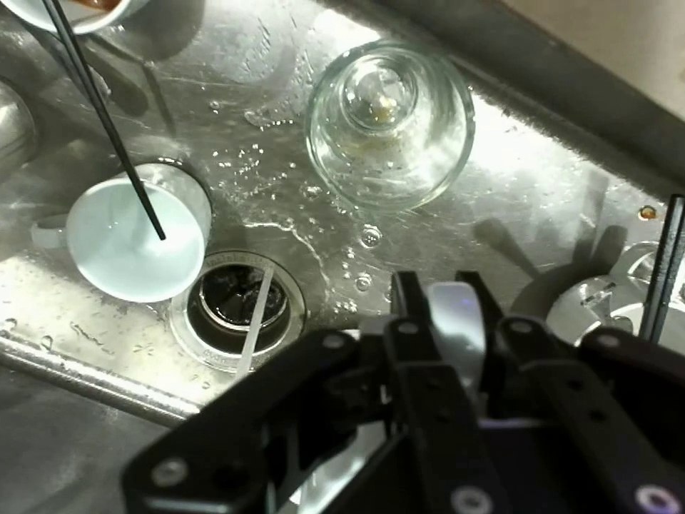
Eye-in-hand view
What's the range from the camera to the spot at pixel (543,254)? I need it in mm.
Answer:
approximately 428 millimeters
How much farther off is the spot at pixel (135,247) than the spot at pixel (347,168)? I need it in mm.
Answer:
approximately 107 millimeters
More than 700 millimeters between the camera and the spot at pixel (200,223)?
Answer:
no
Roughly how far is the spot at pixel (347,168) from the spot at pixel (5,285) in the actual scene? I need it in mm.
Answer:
approximately 320 millimeters
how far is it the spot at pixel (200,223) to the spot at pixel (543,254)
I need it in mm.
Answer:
approximately 271 millimeters
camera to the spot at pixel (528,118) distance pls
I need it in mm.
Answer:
approximately 374 millimeters
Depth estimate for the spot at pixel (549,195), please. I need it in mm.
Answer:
approximately 405 millimeters
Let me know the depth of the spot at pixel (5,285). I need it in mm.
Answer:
approximately 427 millimeters
